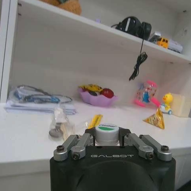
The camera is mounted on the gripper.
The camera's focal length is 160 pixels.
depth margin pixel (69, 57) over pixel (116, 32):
0.173 metres
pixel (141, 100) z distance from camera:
0.976 metres
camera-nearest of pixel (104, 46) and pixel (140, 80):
Pixel (104, 46)
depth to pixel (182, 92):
0.941 metres
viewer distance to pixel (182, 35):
0.985 metres
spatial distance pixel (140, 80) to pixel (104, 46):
0.337 metres
